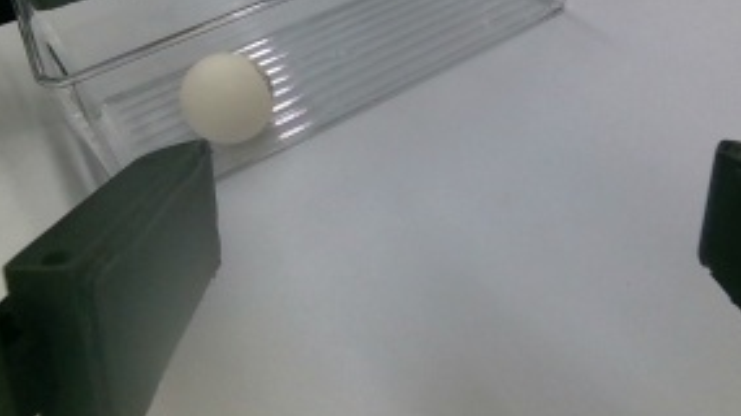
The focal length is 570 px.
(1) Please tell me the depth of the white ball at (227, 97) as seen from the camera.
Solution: ~0.229 m.
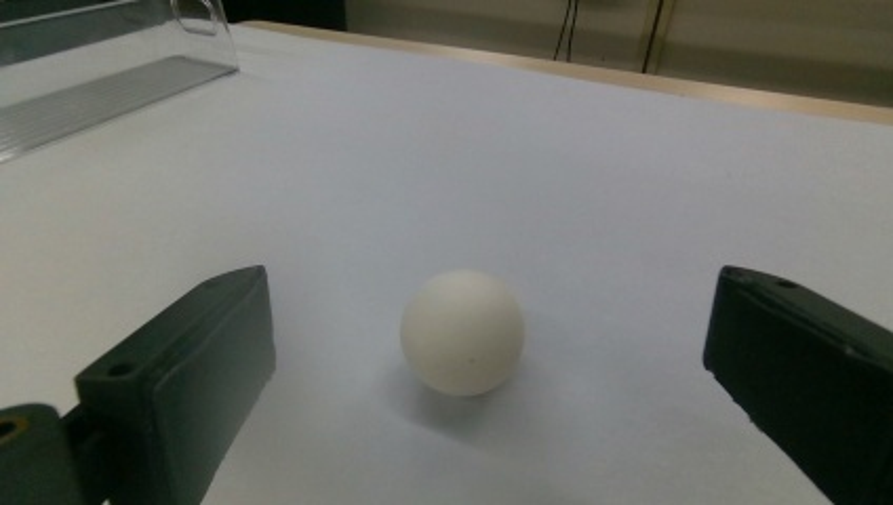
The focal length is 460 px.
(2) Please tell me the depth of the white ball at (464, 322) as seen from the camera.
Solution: ~0.136 m.
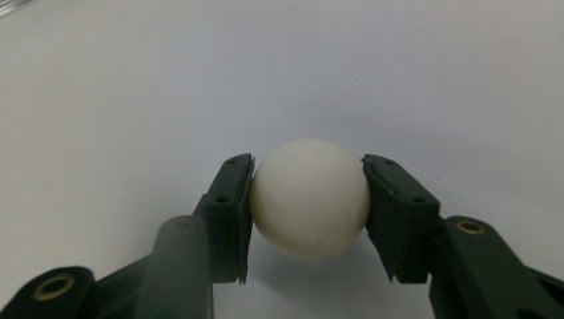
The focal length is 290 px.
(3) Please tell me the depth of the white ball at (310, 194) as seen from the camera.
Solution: ~0.077 m.
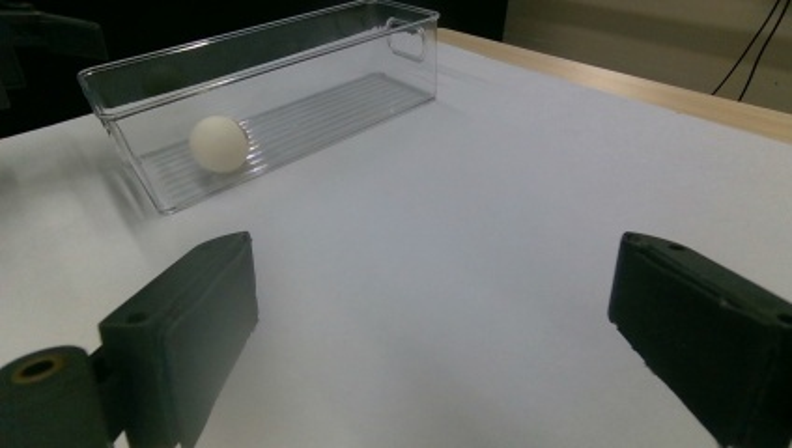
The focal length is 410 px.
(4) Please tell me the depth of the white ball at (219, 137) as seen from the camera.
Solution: ~0.269 m.
